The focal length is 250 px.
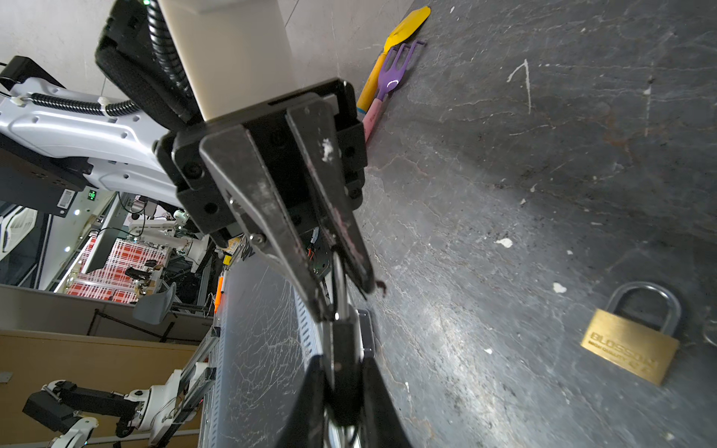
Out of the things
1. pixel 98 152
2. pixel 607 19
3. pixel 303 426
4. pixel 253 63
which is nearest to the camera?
pixel 303 426

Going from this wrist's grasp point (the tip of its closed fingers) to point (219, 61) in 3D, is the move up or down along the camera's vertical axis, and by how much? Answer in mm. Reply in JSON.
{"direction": "up", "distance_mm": 113}

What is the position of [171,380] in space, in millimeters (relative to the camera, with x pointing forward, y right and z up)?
(807, -549, -470)

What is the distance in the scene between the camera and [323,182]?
0.09 meters

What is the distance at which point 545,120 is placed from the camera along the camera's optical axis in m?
0.24

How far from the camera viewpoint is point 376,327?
1.019 ft

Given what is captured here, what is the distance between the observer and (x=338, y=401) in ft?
0.25

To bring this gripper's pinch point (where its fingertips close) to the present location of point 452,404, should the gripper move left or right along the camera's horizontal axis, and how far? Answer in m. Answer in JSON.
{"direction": "right", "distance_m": 0.098}

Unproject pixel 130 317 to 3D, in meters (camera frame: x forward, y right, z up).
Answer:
(2.521, -2.136, -0.880)

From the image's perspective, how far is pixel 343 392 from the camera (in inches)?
3.02

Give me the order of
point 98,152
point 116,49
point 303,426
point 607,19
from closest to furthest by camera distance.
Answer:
1. point 303,426
2. point 116,49
3. point 607,19
4. point 98,152

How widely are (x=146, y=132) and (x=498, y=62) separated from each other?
0.39m

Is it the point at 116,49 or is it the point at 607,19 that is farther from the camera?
the point at 607,19

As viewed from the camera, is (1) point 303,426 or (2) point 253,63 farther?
(2) point 253,63

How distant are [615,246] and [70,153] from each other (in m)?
0.51

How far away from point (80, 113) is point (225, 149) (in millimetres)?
260

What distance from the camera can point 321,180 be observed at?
0.306 ft

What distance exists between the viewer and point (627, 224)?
174 millimetres

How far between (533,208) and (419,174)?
0.472ft

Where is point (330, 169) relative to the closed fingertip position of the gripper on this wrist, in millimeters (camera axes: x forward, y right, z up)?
(1, -4, 70)

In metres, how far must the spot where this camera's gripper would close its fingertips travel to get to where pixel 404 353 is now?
0.20

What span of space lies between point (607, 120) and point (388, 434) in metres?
0.28

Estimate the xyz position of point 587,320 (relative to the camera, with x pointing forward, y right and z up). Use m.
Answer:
(0.174, 0.170, -0.063)

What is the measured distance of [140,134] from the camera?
0.23 meters

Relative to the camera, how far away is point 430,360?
24.7cm

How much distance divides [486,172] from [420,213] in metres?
0.08

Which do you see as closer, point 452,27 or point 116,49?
point 116,49
